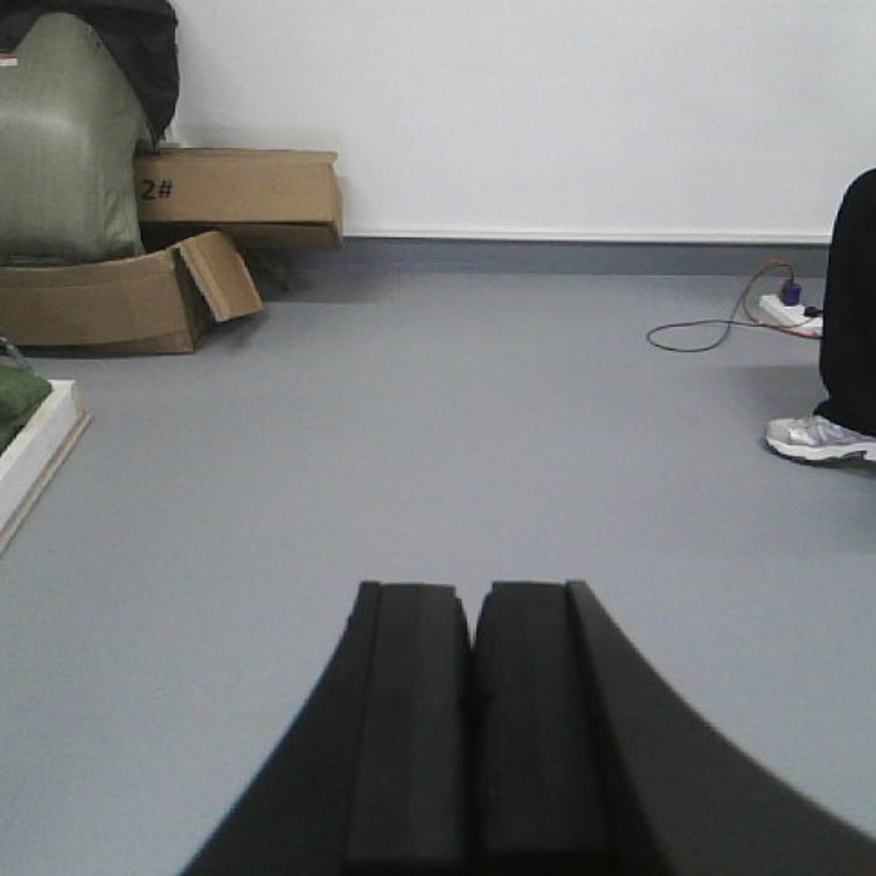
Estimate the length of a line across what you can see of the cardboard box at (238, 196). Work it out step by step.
Physical size ≈ 24.5 cm
Edge pixels: (238, 150), (238, 243)
Size in pixels = 243 - 150 = 93 px
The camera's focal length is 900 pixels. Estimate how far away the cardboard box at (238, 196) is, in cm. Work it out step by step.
Depth = focal length · physical size / size in pixels = 900 · 24.5 / 93 = 237.1 cm
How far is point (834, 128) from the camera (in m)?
2.504
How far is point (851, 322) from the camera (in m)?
1.770
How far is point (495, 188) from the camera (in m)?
2.601
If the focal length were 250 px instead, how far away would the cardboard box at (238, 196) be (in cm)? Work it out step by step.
Depth = focal length · physical size / size in pixels = 250 · 24.5 / 93 = 65.9 cm
